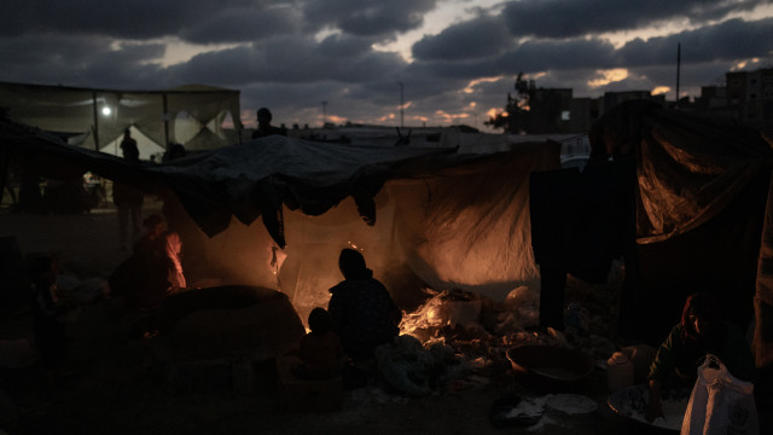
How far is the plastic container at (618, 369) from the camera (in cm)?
436.7
